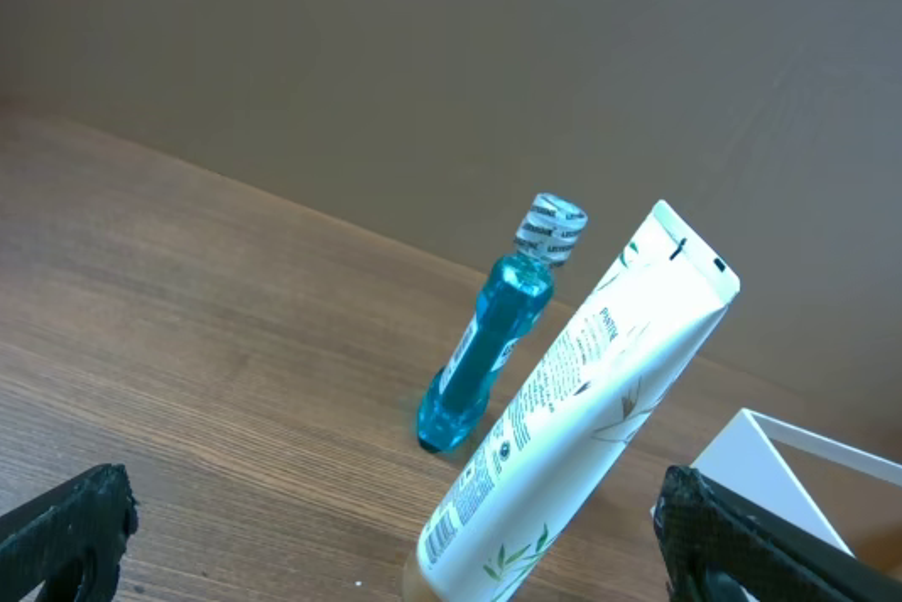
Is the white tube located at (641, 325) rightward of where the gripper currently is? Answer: yes
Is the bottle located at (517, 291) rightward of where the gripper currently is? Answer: yes
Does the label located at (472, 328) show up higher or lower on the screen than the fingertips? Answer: higher
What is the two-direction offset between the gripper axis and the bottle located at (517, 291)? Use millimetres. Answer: right by 67 mm, then down by 57 mm
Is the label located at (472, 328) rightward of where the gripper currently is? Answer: yes
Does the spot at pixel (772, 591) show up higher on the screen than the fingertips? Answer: no
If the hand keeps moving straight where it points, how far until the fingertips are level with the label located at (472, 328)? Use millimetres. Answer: roughly 219 mm
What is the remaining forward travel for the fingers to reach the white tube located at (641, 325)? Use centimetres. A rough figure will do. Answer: roughly 8 cm
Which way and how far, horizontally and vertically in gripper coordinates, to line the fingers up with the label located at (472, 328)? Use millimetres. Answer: right by 46 mm, then down by 90 mm
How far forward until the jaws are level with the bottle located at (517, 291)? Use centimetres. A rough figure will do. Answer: roughly 20 cm
